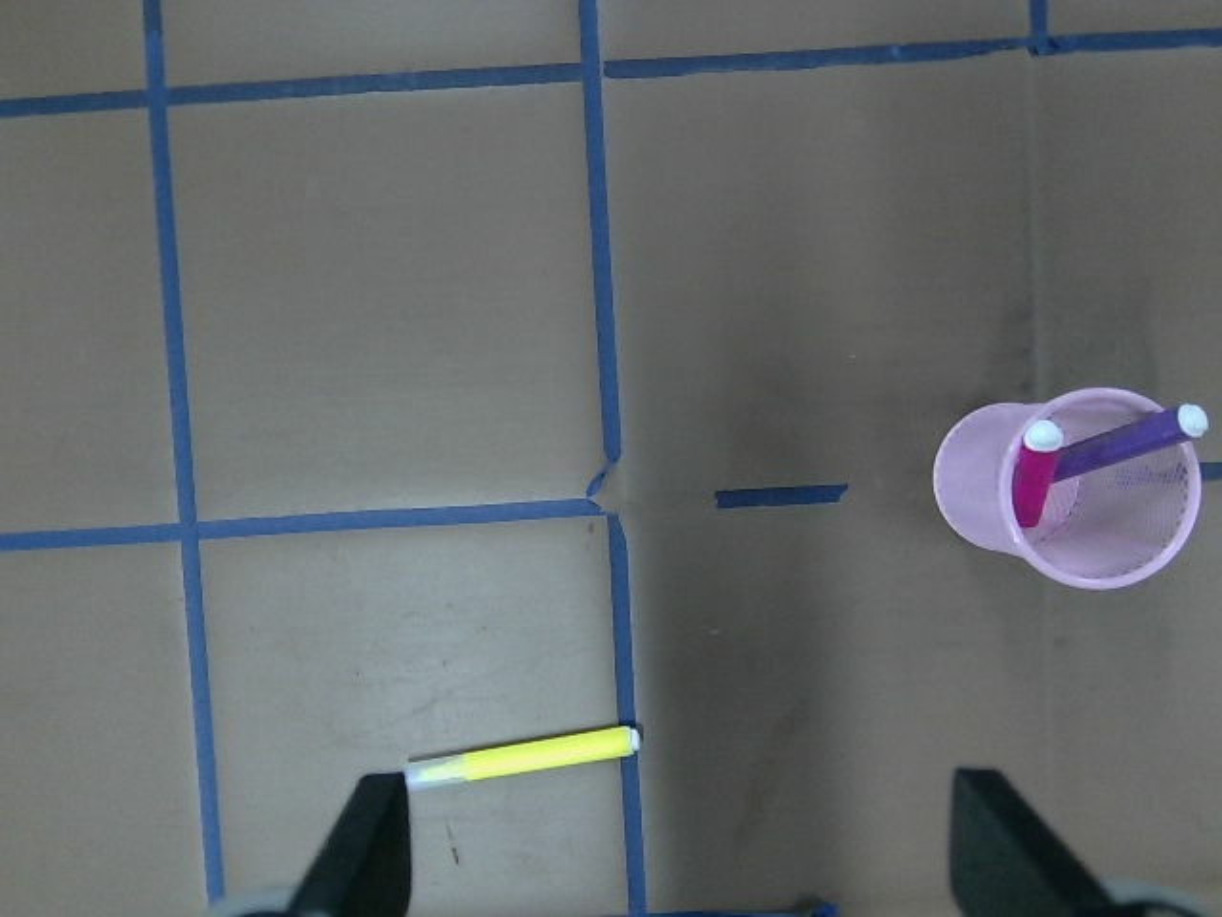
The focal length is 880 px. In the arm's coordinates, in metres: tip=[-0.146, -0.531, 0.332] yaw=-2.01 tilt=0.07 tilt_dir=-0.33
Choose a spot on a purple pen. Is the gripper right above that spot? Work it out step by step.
Purple pen: pixel (1177, 425)
Going straight down, the gripper lands at: (643, 543)
Gap right in the image ≈ 0.225 m
Gap up in the image ≈ 0.064 m
Image right, in the arm's axes = (cos(yaw), sin(yaw)) = (cos(-2.01), sin(-2.01)) = (-0.425, -0.905)
Image up, in the arm's axes = (-sin(yaw), cos(yaw)) = (0.905, -0.425)
Move = gap right * image right + gap up * image up = 0.225 * (-0.425, -0.905) + 0.064 * (0.905, -0.425) = (-0.038, -0.231) m
Goal = tip + move = (-0.146, -0.531) + (-0.038, -0.231) = (-0.184, -0.762) m
Length of the move = sqrt((-0.038)^2 + (-0.231)^2) = 0.234 m
Lined up (within 0.02 m)? 0.234 >= 0.02, so no
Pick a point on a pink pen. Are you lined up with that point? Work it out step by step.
Pink pen: pixel (1041, 440)
Going straight down, the gripper lands at: (643, 543)
Gap right in the image ≈ 0.171 m
Gap up in the image ≈ 0.058 m
Image right, in the arm's axes = (cos(yaw), sin(yaw)) = (cos(-2.01), sin(-2.01)) = (-0.425, -0.905)
Image up, in the arm's axes = (-sin(yaw), cos(yaw)) = (0.905, -0.425)
Move = gap right * image right + gap up * image up = 0.171 * (-0.425, -0.905) + 0.058 * (0.905, -0.425) = (-0.020, -0.179) m
Goal = tip + move = (-0.146, -0.531) + (-0.020, -0.179) = (-0.166, -0.710) m
Length of the move = sqrt((-0.020)^2 + (-0.179)^2) = 0.180 m
Lined up (within 0.02 m)? 0.180 >= 0.02, so no
